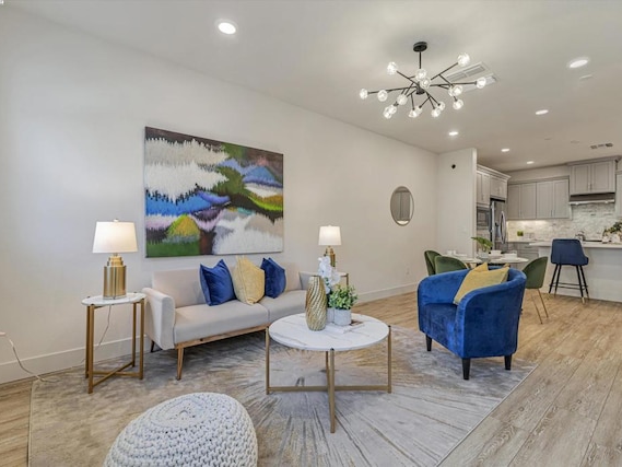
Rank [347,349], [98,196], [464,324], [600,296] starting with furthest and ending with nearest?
[600,296] → [98,196] → [464,324] → [347,349]

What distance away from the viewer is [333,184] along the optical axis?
192 inches

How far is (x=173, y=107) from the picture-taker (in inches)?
133

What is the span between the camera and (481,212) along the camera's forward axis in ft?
21.7

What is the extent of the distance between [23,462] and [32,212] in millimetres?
1810

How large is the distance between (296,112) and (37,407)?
3899 mm

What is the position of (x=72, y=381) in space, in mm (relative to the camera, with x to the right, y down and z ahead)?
(-1829, 1135, 2576)

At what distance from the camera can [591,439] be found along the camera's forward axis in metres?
1.76

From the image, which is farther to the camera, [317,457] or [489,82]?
[489,82]

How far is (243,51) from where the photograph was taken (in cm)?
311

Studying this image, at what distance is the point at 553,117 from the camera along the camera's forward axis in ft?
14.7

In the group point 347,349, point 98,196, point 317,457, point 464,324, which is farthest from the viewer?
point 98,196

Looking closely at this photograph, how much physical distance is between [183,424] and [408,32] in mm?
3141

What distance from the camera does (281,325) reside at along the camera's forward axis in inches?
94.4

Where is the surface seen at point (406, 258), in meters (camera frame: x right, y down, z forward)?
(1.82, 0.48, 6.07)

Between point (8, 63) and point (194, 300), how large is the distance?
237 cm

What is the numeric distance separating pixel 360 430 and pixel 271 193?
2874mm

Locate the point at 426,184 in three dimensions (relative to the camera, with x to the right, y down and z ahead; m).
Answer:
(2.39, -1.01, 6.53)

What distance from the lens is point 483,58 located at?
10.0 feet

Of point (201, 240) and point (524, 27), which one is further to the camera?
point (201, 240)

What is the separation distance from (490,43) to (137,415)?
3.98 meters

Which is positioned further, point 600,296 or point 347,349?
point 600,296

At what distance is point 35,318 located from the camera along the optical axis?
106 inches
